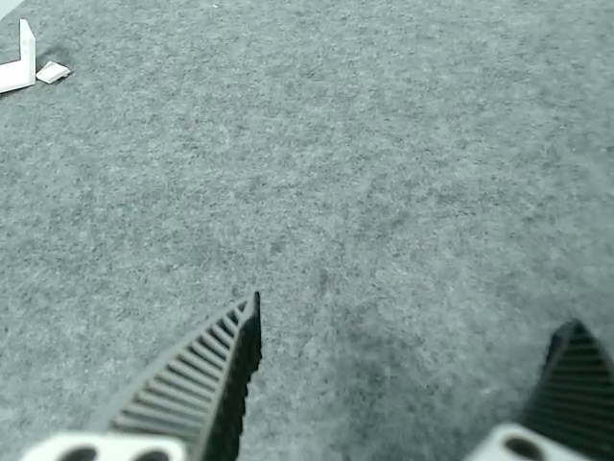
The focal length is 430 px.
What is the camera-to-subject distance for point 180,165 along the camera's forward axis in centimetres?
25.1

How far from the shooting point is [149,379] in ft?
0.290

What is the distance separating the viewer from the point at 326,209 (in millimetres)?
219

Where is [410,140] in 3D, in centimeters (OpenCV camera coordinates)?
(5.8, -5.0, 23.6)

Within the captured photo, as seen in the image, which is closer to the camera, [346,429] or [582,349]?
[582,349]

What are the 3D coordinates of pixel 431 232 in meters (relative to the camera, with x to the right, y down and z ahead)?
(0.060, 0.001, 0.203)

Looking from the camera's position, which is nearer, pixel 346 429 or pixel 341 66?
pixel 346 429

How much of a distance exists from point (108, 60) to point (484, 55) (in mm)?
263

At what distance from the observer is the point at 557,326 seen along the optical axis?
0.567 feet

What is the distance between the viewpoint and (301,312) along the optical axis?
0.627ft

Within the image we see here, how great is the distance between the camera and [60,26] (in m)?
0.361

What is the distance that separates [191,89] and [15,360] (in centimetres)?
18.7

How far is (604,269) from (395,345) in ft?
0.311

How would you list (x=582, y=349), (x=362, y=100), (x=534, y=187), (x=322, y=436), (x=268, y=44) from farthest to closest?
(x=268, y=44)
(x=362, y=100)
(x=534, y=187)
(x=322, y=436)
(x=582, y=349)

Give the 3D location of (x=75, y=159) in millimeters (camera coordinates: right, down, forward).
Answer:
(-141, -44, 267)

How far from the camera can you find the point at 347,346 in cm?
18.0

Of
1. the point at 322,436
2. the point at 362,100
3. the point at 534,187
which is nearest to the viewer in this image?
the point at 322,436

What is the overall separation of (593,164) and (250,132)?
182 mm

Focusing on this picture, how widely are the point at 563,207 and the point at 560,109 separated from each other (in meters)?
0.067

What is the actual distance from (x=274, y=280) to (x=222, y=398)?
0.115 meters

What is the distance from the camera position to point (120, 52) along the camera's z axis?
325mm

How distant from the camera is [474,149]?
22.7 centimetres

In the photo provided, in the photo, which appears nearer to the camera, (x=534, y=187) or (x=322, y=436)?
(x=322, y=436)
